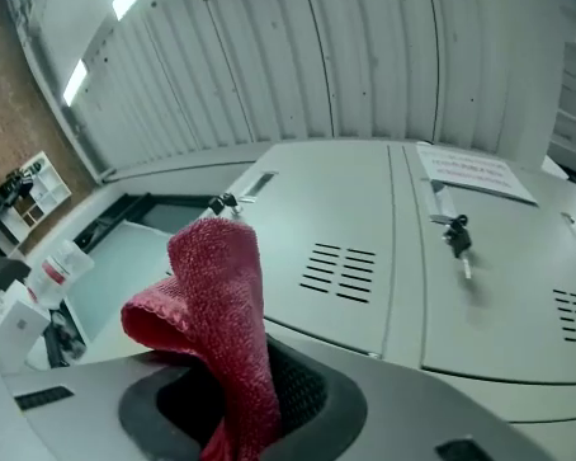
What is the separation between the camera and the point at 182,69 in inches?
51.10

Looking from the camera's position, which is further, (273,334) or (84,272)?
(84,272)

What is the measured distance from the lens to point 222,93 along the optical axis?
4.624 ft

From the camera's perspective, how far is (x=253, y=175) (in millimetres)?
392

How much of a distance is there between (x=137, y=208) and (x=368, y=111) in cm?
299.5

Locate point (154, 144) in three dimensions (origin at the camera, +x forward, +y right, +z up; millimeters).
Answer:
(2098, -1765, 1219)

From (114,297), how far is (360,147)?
1955 mm

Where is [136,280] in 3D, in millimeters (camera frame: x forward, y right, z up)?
(1279, -1272, -419)

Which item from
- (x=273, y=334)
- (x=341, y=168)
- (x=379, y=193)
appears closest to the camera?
(x=273, y=334)

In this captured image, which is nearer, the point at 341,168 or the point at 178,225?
the point at 341,168

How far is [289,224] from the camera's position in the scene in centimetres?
25.6

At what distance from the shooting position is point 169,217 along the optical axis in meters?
2.059

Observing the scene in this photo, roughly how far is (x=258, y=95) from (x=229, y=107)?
309 millimetres

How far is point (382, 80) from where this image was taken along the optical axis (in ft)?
3.384

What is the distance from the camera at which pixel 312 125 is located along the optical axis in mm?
1416

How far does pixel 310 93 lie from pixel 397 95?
1.935ft

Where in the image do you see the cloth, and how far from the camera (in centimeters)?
[221,301], 6.0 centimeters

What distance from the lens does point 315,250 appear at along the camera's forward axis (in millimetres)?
215
